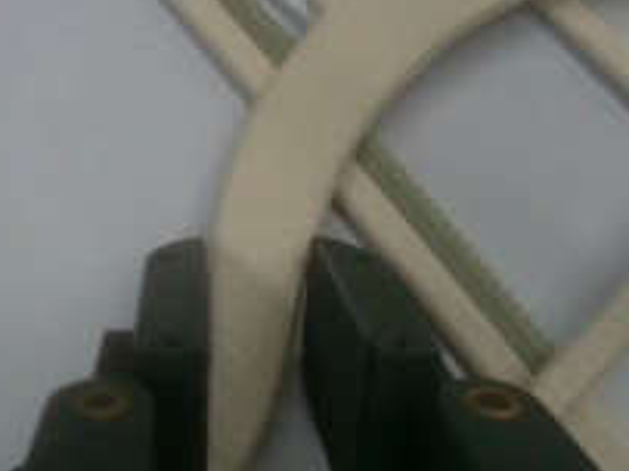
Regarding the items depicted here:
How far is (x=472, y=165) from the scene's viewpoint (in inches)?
4.93

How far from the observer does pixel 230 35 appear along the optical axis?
0.127 m

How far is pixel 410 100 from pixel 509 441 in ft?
0.253

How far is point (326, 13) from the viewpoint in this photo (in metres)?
0.102

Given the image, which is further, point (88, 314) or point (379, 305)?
point (88, 314)

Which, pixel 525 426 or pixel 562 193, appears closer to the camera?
pixel 525 426

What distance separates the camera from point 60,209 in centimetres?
11.4

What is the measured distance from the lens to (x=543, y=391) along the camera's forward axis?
0.109m

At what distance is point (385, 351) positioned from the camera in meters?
0.070

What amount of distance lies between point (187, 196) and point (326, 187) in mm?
33

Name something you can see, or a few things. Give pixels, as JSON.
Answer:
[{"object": "cream hanger", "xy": [345, 79]}]

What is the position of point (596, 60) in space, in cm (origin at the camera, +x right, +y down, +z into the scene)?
(5.0, -3.2, 13.4)

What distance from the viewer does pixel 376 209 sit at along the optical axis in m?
0.119

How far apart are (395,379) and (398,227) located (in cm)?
5.1

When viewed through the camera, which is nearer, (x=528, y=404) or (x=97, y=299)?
(x=528, y=404)

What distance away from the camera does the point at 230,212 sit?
0.092 m

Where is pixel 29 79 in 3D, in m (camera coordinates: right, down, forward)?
(-0.054, -0.030, 0.121)

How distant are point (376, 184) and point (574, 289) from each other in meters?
0.037
